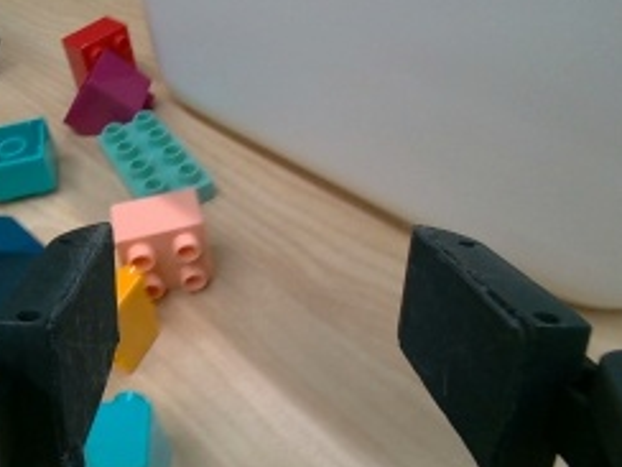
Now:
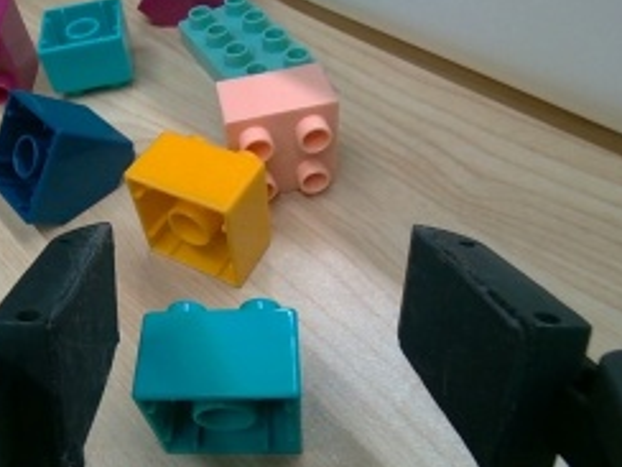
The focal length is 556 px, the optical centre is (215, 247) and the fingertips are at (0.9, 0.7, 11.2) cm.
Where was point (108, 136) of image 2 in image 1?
[26, 249]
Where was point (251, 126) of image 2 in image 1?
[136, 243]
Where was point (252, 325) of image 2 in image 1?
[119, 416]
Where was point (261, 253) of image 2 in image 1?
[150, 343]
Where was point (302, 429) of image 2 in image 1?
out of view
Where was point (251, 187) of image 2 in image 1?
[135, 289]
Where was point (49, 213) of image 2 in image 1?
out of view
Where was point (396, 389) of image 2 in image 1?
[246, 457]
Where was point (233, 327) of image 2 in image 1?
[107, 416]
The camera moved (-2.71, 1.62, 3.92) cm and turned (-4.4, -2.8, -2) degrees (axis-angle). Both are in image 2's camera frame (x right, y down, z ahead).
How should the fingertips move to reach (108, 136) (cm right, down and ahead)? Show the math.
In image 1: (26, 249)
Lens distortion: small
With the camera's turn undone = (26, 249) rotated by (4.4, 2.8, 2) degrees = (56, 200)
Parallax in y = 200 - 136 = 64 px
Pixels from centre = 200 - 247 = -47 px
Depth = (focal length * move down - pixels from centre * move ahead) / parallax = (556 * 1.62 - (-47) * 3.92) / 64 = (900.72 - (-184.24)) / 64 = 1084.96 / 64 = 17.0 cm
Right of the camera = (x - centre x) * depth / focal length = (108 - 215) * 17.0 / 556 = -3.3 cm
Down from the camera = (y - centre y) * depth / focal length = (136 - 247) * 17.0 / 556 = -3.4 cm
From the fingertips = (right, down, depth) - fingertips = (-3.3, -3.4, 17.0) - (0.9, 0.7, 11.2) = (-4.2, -4.1, 5.8) cm
Would the fingertips close on that exact spot? no
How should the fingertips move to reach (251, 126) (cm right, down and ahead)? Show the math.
In image 1: (136, 243)
Lens distortion: small
With the camera's turn undone = (136, 243) rotated by (4.4, 2.8, 2) degrees = (164, 198)
Parallax in x = 164 - 251 = -87 px
Pixels from centre = 164 - 215 = -51 px
Depth = (focal length * move right - pixels from centre * move ahead) / parallax = (556 * (-2.71) - (-51) * 3.92) / (-87) = (-1506.76 - (-199.92)) / (-87) = -1306.84 / (-87) = 15.0 cm
Right of the camera = (x - centre x) * depth / focal length = (251 - 215) * 15.0 / 556 = 1.0 cm
Down from the camera = (y - centre y) * depth / focal length = (126 - 247) * 15.0 / 556 = -3.3 cm
From the fingertips = (right, down, depth) - fingertips = (1.0, -3.3, 15.0) - (0.9, 0.7, 11.2) = (0.1, -4.0, 3.8) cm
Would the fingertips close on that exact spot? no
